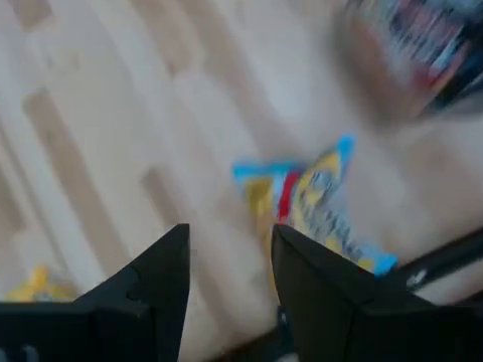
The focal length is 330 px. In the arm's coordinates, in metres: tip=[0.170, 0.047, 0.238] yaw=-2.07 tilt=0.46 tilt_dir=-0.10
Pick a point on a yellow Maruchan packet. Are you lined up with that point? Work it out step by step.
Yellow Maruchan packet: at (43, 288)
Spot straight below the gripper: (254, 216)
Error right in the picture ≈ -0.241 m
Error up in the picture ≈ -0.087 m
Picture right, in the arm's axes = (cos(yaw), sin(yaw)) = (cos(-2.07), sin(-2.07)) = (-0.479, -0.878)
Picture up, in the arm's axes = (-sin(yaw), cos(yaw)) = (0.878, -0.479)
Move = error right × picture right + error up × picture up = -0.241 × (-0.479, -0.878) + (-0.087) × (0.878, -0.479) = (0.039, 0.253) m
Target = tip + move = (0.170, 0.047) + (0.039, 0.253) = (0.209, 0.300) m
Distance to move = √(0.039² + 0.253²) = 0.256 m
Lined up (within 0.02 m)? 0.256 ≥ 0.02, so no
